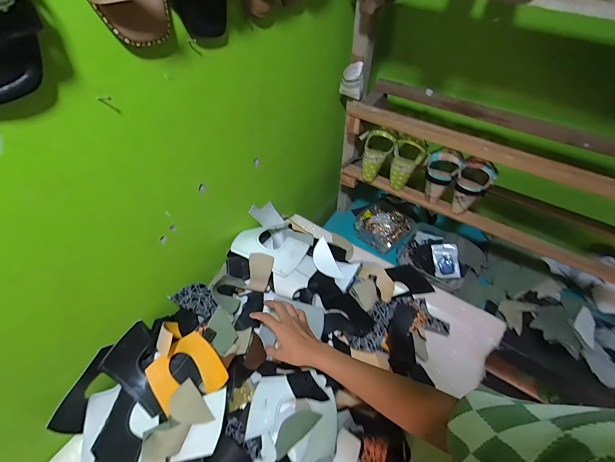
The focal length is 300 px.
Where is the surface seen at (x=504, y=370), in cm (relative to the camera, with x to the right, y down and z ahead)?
(72.8, 51.3, 111.5)

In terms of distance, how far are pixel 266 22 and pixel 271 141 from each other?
24.3 cm

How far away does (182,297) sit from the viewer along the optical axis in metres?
0.638

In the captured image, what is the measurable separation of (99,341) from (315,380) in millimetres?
399

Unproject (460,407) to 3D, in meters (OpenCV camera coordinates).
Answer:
(0.179, 0.206, 0.354)

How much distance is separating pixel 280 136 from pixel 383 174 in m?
0.337

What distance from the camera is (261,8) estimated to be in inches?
18.48

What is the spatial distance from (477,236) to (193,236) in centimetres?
89.9

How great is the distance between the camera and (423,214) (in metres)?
1.109

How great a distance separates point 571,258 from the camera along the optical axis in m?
0.680

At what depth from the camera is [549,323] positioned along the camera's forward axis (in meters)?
0.823

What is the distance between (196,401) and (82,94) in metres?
0.505

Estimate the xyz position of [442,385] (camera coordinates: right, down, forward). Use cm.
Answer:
(28.2, 32.2, 63.0)

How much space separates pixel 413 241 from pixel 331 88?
21.16 inches

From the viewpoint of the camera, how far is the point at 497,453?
288mm

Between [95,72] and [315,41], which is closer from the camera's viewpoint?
[95,72]

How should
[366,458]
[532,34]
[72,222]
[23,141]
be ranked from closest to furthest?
[23,141] → [72,222] → [366,458] → [532,34]

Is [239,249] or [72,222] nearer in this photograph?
[72,222]

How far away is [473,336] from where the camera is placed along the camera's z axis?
2.271 feet

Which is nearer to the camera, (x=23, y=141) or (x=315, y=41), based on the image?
(x=23, y=141)

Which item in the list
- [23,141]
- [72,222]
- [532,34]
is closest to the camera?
[23,141]

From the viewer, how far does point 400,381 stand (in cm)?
44.9

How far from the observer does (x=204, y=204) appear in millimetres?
589
